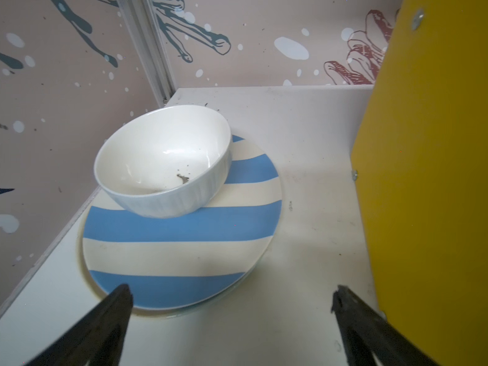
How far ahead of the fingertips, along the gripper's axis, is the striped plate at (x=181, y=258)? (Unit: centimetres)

7.0

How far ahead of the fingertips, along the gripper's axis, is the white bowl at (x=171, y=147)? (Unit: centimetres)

16.1

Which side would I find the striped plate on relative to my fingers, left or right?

left

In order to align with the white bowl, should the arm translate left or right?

left

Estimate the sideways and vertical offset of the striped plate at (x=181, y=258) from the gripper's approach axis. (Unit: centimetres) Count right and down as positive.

[-4.6, 5.4]

